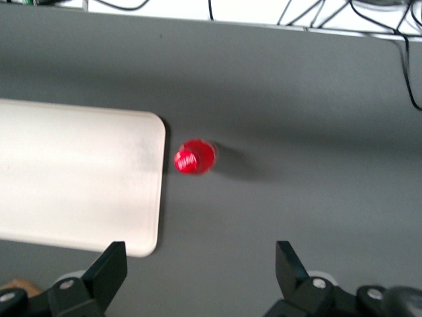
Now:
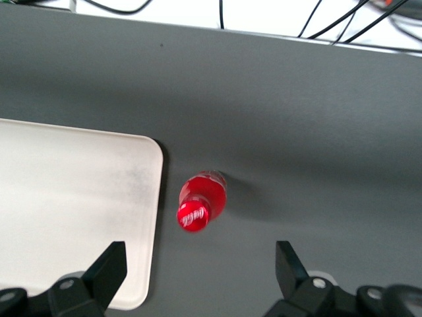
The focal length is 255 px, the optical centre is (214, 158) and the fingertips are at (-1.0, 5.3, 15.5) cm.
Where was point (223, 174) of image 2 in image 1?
[216, 143]
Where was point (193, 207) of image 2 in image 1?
[185, 155]
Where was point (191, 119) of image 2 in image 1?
[188, 97]
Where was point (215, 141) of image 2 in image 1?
[209, 116]
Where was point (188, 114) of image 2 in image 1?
[185, 93]
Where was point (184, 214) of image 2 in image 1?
[179, 159]
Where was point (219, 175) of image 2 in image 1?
[212, 143]
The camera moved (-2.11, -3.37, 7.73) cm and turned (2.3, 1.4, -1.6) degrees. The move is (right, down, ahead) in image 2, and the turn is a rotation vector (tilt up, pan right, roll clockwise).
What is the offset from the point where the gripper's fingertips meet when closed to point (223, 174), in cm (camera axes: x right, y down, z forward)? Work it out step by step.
In image 1: (216, 143)
Lens distortion: small
Corrected for the turn = (216, 143) rotated by (-2.3, -1.4, 1.6) degrees = (210, 153)
Shift in y = 153 - 174 = -21 px
Pixels from centre = 153 - 158 = -5 px
Depth = (focal length * move down - pixels from centre * move ahead) / shift = (255 * (-3.37) - (-5) * 7.73) / (-21) = (-859.35 - (-38.65)) / (-21) = -820.7 / (-21) = 39.1 cm
Right of the camera ~ 1.5 cm
Down from the camera ~ 2.3 cm
From the fingertips = (right, down, depth) - fingertips = (1.5, 2.3, 39.1) - (-1.0, 5.3, 15.5) = (2.5, -3.0, 23.6) cm
Between the fingers? no
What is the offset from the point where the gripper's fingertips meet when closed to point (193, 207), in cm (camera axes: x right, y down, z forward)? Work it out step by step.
In image 1: (185, 155)
Lens distortion: small
Corrected for the turn = (185, 155) rotated by (-2.3, -1.4, 1.6) degrees = (179, 164)
Shift in y = 164 - 207 = -43 px
Pixels from centre = 164 - 158 = 6 px
Depth = (focal length * move down - pixels from centre * move ahead) / shift = (255 * (-3.37) - 6 * 7.73) / (-43) = (-859.35 - 46.38) / (-43) = -905.73 / (-43) = 21.1 cm
Right of the camera = (x - centre x) * depth / focal length = (193 - 214) * 21.1 / 255 = -1.7 cm
Down from the camera = (y - centre y) * depth / focal length = (207 - 158) * 21.1 / 255 = 4.1 cm
From the fingertips = (right, down, depth) - fingertips = (-1.7, 4.1, 21.1) - (-1.0, 5.3, 15.5) = (-0.7, -1.2, 5.6) cm
Between the fingers? no
